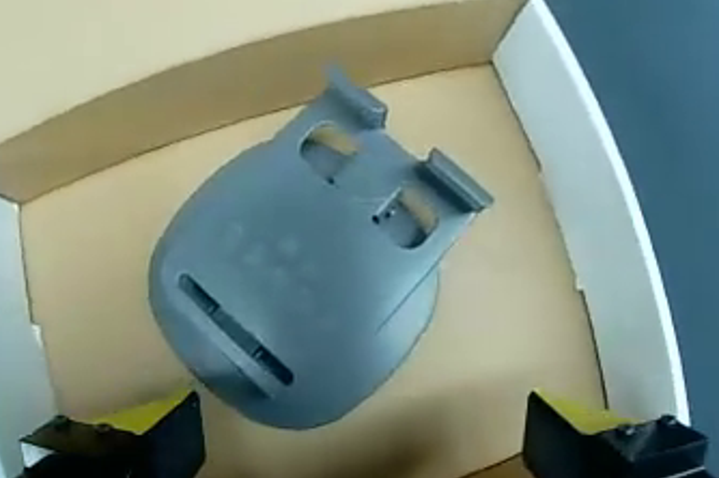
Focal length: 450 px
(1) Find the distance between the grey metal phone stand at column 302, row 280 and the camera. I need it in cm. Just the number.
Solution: 14.4
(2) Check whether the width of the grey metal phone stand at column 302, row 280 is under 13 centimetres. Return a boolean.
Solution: true
